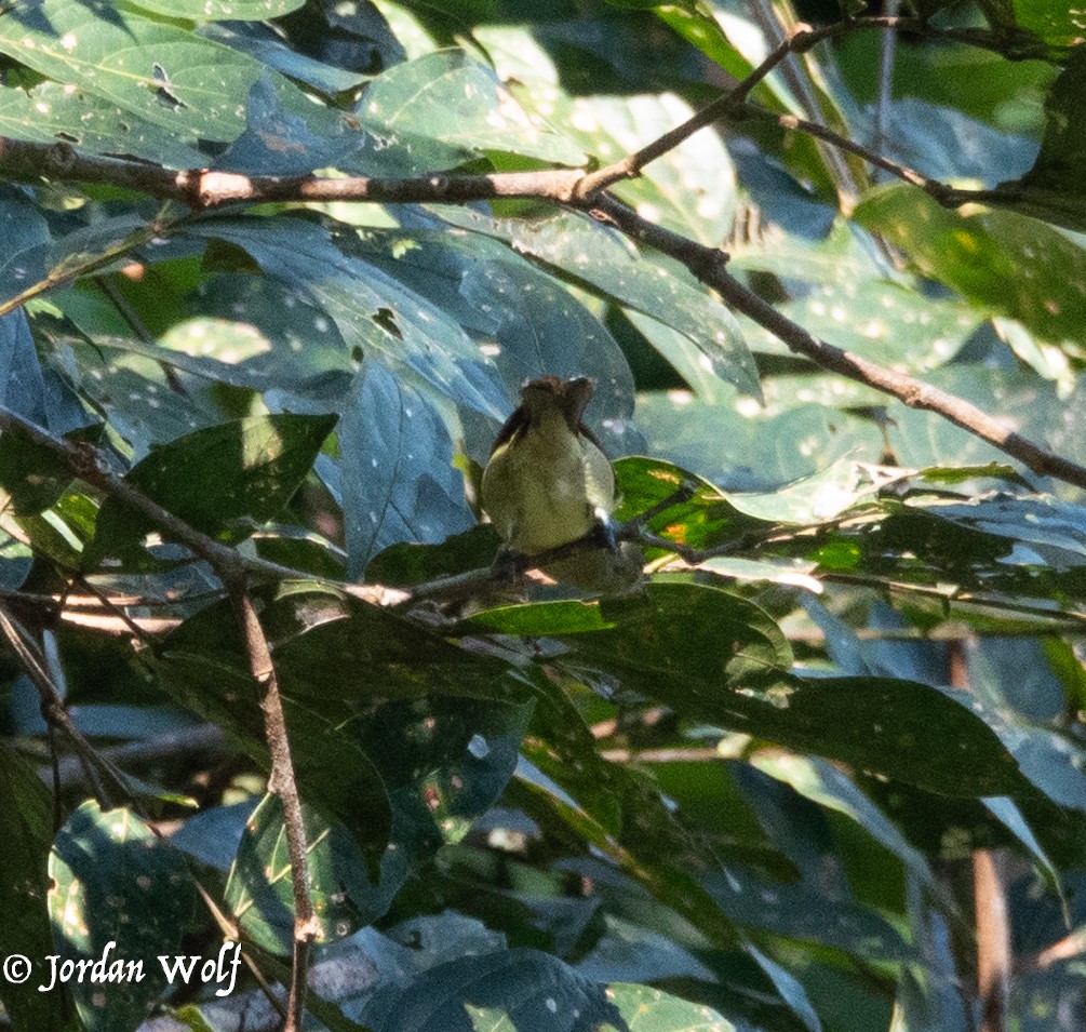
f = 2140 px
Q: Am I right that the shaded leaf at (220, 466) is wider than 2.4 centimeters?
A: yes
Q: So which is further, the shaded leaf at (220, 466) or the dark green leaf at (629, 284)?
A: the dark green leaf
Q: How wide should I open the fingers to get around the bird?
A: 5.1 centimeters
Q: Give the true size of the green leaf at (764, 685) along its longest axis.
A: 21.1 centimeters
Q: I'd like to know the distance between the green leaf at (764, 685) and the dark green leaf at (629, 284).
A: 20.9 centimeters
